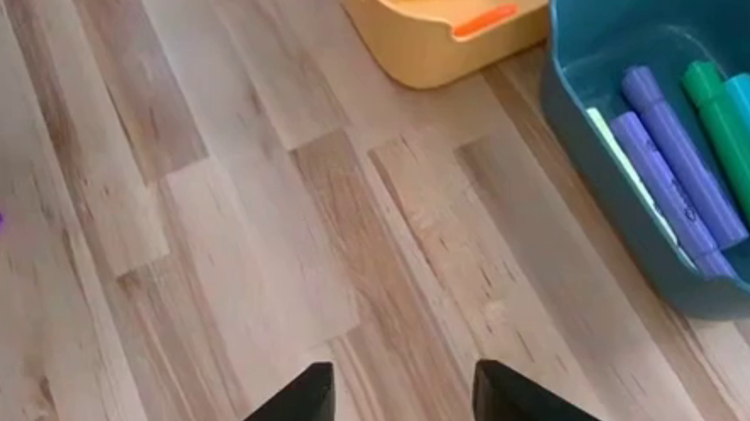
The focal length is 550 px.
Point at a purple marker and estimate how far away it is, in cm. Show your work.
Location: (643, 94)
Endpoints: (628, 68), (736, 243)
Size in pixels = √((736 - 628)² + (243 - 68)²) = 206 px
True size ≈ 11.9 cm
Depth = focal length × true size / size in pixels = 550 × 11.9 / 206 = 31.8 cm
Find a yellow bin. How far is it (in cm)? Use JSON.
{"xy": [406, 26], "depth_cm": 28.2}
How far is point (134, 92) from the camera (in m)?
0.36
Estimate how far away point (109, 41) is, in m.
0.37
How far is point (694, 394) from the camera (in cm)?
29.1
